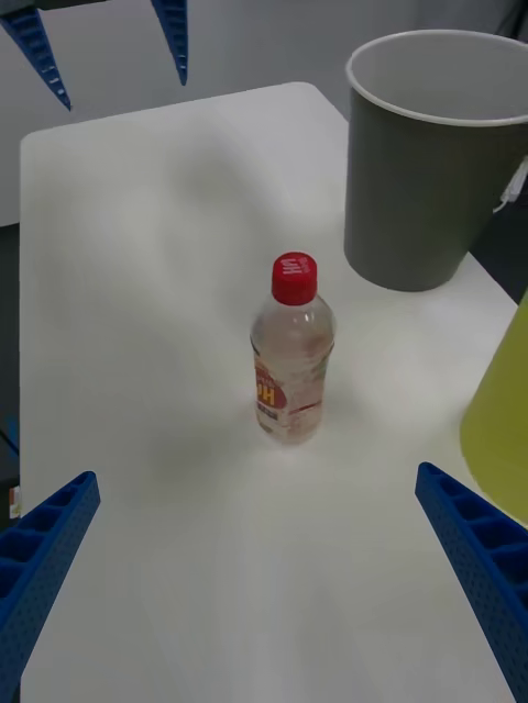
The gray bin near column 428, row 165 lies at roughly 15.8 in from the camera.
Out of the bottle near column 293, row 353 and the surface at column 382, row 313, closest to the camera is the bottle near column 293, row 353.
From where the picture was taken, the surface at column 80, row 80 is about 58.0 in away.
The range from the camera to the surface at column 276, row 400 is 14.7 in.
